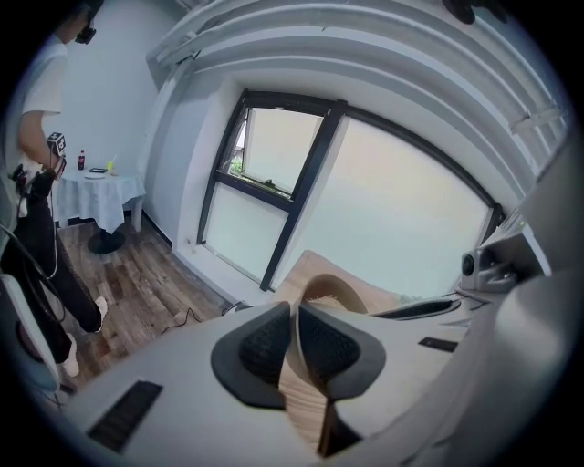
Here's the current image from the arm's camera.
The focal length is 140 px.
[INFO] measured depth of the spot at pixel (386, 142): 30.9 inches
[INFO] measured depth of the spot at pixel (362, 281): 25.8 inches
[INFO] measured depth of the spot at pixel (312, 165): 34.7 inches
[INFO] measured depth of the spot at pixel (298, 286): 16.9 inches
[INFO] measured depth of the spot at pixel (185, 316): 28.5 inches
